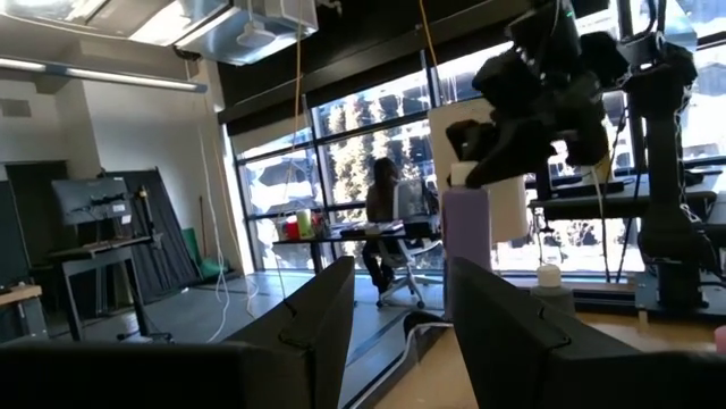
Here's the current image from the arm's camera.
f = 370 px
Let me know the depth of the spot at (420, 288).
346.2 centimetres
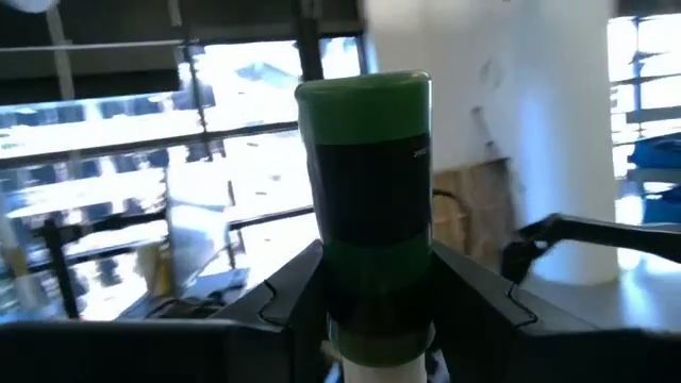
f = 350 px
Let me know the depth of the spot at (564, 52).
278.4 centimetres
